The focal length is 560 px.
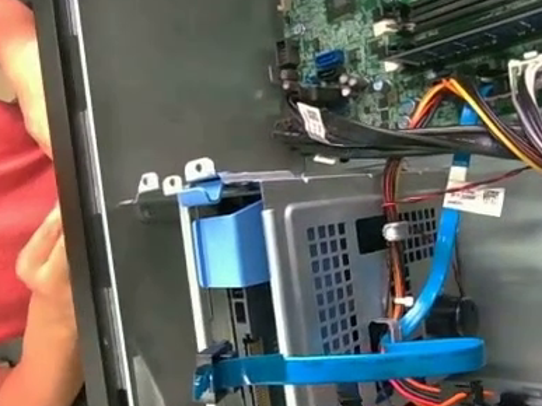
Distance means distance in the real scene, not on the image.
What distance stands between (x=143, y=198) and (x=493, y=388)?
0.693 feet

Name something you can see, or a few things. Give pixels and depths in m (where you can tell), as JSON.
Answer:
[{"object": "blue data cable", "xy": [433, 283]}, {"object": "blue bracket", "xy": [240, 245], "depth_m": 0.200}]

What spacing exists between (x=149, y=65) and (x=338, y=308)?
0.147m

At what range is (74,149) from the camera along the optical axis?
0.801 feet

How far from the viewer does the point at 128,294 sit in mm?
247

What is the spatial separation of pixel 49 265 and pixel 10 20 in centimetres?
33.8

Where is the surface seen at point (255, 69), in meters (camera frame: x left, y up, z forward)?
(0.009, 0.081, 0.342)

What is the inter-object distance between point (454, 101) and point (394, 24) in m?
0.060

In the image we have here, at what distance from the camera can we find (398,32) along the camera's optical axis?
29.4cm

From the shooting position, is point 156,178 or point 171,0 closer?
point 156,178

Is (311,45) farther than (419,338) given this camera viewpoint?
Yes

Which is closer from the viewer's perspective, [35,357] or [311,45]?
[311,45]

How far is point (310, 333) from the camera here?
0.690 feet

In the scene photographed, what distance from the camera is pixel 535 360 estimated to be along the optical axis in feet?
0.917

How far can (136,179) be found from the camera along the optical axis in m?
0.258

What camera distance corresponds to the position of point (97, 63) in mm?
248

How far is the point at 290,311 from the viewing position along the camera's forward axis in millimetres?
203

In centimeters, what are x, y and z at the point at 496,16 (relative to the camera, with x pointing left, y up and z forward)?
(-10.7, 8.9, 25.7)
